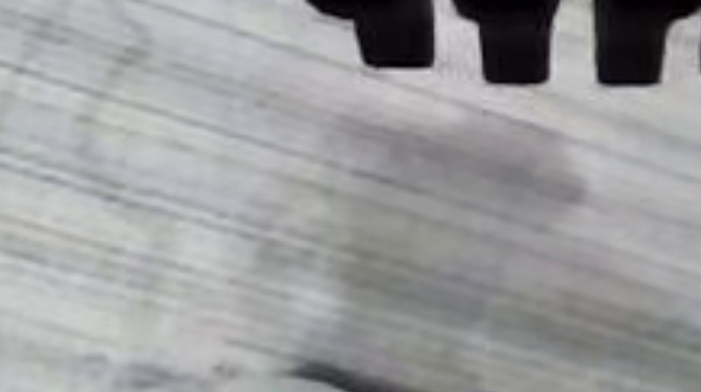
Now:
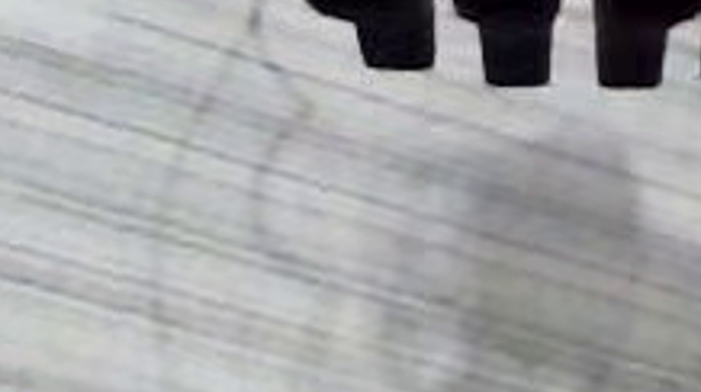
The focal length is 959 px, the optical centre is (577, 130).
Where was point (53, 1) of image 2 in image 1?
out of view
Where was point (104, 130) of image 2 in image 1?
out of view
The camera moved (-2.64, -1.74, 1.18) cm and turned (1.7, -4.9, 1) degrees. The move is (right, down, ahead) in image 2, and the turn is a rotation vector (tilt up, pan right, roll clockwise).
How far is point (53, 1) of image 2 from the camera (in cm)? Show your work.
Same point in image 1: out of view, so can't triangulate
Depth ≈ 53.4 cm
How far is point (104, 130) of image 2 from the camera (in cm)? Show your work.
Same point in image 1: out of view, so can't triangulate
Depth ≈ 52.8 cm
